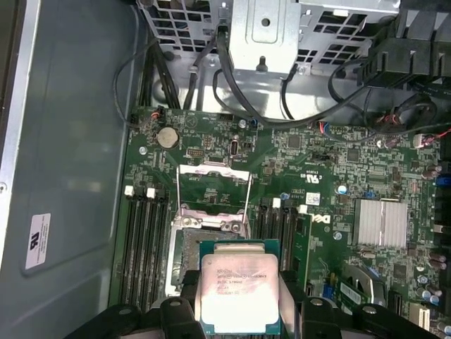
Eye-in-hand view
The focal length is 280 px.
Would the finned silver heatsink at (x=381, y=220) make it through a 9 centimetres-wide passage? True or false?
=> True
